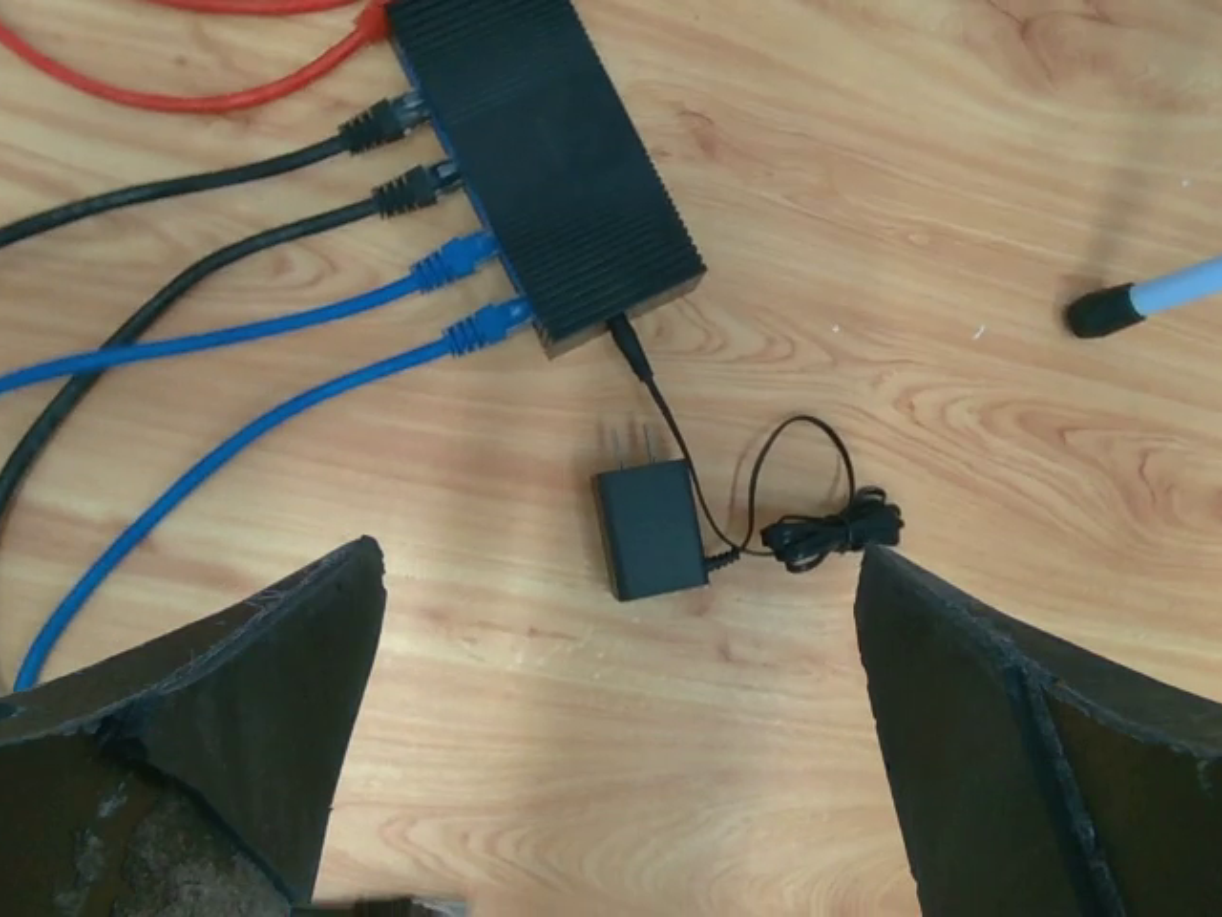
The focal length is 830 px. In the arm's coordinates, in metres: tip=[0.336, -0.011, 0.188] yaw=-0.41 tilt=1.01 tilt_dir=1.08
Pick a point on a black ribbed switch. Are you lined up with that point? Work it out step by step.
Black ribbed switch: at (505, 67)
Going straight down, the gripper lands at: (560, 559)
Gap right in the picture ≈ -0.027 m
Gap up in the picture ≈ 0.181 m
Picture right, in the arm's axes = (cos(yaw), sin(yaw)) = (cos(-0.41), sin(-0.41)) = (0.917, -0.399)
Picture up, in the arm's axes = (-sin(yaw), cos(yaw)) = (0.399, 0.917)
Move = gap right × picture right + gap up × picture up = -0.027 × (0.917, -0.399) + 0.181 × (0.399, 0.917) = (0.047, 0.177) m
Target = tip + move = (0.336, -0.011) + (0.047, 0.177) = (0.383, 0.166) m
Length of the move = √(0.047² + 0.177²) = 0.183 m
Lined up (within 0.02 m)? 0.183 ≥ 0.02, so no
